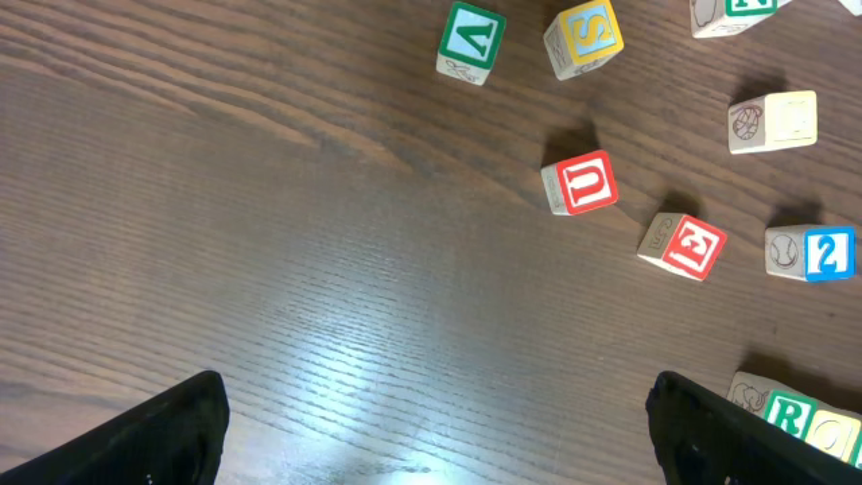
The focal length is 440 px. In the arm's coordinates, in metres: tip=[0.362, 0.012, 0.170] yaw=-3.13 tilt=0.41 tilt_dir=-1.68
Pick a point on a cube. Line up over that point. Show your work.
Cube: at (582, 34)
Spot straight below the gripper: (417, 282)
Gap right in the image ≈ 0.087 m
Gap up in the image ≈ 0.140 m
Image right, in the arm's axes = (cos(yaw), sin(yaw)) = (cos(-3.13), sin(-3.13)) = (-1.000, -0.012)
Image up, in the arm's axes = (-sin(yaw), cos(yaw)) = (0.012, -1.000)
Move = gap right × image right + gap up × image up = 0.087 × (-1.000, -0.012) + 0.140 × (0.012, -1.000) = (-0.085, -0.141) m
Target = tip + move = (0.362, 0.012) + (-0.085, -0.141) = (0.277, -0.129) m
Length of the move = √((-0.085)² + (-0.141)²) = 0.165 m
Lined up already (within 0.02 m)? 0.165 ≥ 0.02, so no
